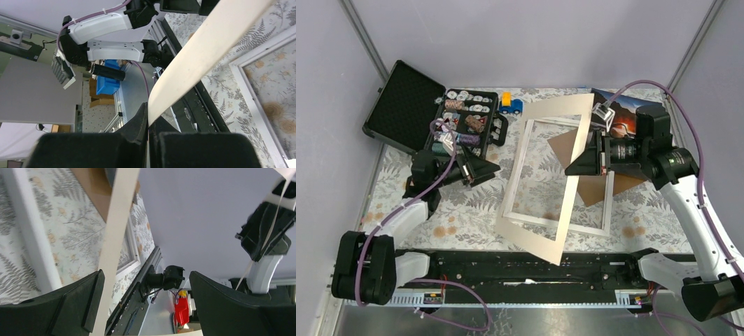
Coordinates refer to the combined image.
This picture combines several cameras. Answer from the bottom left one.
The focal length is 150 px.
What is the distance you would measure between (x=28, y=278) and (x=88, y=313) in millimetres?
172

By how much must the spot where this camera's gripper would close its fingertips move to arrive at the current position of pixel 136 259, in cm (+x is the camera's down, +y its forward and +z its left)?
(0.4, 39.0, 4.0)

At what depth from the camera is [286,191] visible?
29.3 centimetres

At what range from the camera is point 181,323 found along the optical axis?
3.271 ft

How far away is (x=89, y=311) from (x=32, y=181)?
0.26m

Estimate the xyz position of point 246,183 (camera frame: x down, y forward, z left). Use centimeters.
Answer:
(-32.3, 68.6, -45.1)

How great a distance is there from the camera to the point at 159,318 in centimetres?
71.8

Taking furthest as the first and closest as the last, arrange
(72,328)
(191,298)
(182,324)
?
1. (191,298)
2. (182,324)
3. (72,328)

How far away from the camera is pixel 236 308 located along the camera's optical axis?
7.0 cm

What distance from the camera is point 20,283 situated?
0.684 feet

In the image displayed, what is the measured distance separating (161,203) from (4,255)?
28.33 inches

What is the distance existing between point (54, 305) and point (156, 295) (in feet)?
2.22

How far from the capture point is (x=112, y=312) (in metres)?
0.40

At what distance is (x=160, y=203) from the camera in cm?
81.1

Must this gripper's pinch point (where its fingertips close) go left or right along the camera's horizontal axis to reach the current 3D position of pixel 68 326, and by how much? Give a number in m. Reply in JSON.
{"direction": "left", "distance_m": 0.043}

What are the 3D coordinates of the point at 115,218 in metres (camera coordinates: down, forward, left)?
(-0.045, 0.196, 0.044)

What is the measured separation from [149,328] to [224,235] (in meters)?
0.60

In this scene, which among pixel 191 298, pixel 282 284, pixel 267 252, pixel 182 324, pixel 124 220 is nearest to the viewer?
pixel 124 220

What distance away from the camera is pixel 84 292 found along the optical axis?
104mm

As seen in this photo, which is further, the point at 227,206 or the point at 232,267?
the point at 232,267

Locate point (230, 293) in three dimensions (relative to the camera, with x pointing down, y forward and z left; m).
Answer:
(0.023, 0.085, -0.047)

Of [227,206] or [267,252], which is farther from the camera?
[227,206]

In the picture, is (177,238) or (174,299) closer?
(177,238)

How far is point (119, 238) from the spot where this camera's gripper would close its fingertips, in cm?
7.7

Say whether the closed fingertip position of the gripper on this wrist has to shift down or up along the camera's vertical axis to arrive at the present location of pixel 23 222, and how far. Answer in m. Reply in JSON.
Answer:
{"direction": "up", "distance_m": 0.064}

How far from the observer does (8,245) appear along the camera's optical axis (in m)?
0.20

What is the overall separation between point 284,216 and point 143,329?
0.52 meters
